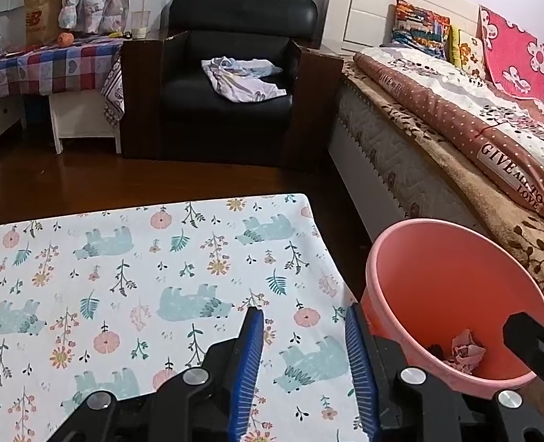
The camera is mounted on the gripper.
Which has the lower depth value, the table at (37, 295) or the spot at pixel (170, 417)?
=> the spot at pixel (170, 417)
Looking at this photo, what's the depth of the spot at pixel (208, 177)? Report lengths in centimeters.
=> 134.7cm
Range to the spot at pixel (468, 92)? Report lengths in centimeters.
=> 83.5cm
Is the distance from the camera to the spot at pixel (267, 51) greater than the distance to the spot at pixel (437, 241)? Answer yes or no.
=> yes
